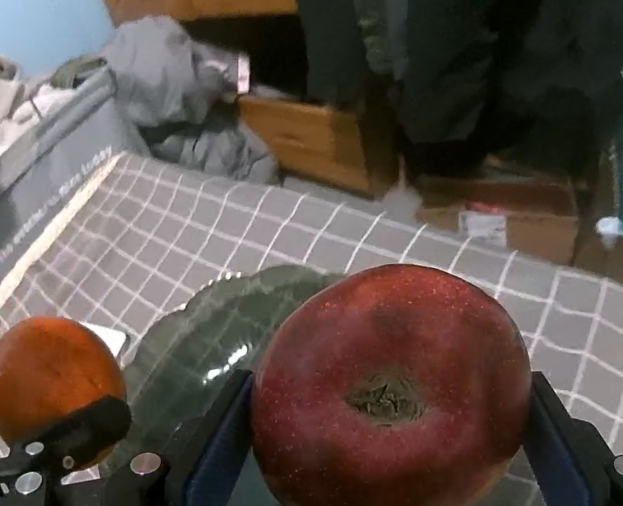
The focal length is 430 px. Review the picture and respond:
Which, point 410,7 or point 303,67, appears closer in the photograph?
point 410,7

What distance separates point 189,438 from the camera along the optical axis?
3.25 inches

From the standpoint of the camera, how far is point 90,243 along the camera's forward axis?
480 mm

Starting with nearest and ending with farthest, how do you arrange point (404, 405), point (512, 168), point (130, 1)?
point (404, 405)
point (512, 168)
point (130, 1)

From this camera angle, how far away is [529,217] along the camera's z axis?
2.005 feet

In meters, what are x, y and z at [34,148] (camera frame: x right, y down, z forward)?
(-0.376, -0.138, 0.481)

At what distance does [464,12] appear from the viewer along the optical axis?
40.1 cm

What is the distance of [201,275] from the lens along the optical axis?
413 millimetres

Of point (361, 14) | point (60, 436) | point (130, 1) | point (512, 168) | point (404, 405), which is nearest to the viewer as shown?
point (404, 405)

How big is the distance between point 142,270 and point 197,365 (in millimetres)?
148

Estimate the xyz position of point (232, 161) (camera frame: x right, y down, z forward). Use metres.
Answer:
(-0.173, -0.195, 0.914)

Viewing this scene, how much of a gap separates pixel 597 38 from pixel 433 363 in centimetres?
50.7

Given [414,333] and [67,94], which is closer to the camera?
[414,333]

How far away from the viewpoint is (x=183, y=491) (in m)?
0.07

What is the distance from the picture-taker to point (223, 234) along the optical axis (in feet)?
1.41

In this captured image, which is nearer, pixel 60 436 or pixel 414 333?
pixel 414 333

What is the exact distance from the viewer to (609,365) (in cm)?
23.6

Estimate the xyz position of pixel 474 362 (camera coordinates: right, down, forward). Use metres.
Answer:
(0.032, 0.022, 0.079)

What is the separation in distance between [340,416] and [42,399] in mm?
122

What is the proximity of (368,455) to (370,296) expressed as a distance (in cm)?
3.4

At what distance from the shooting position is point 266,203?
0.43m

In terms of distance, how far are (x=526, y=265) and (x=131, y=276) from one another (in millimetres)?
384

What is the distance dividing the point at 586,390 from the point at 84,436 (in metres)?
0.28
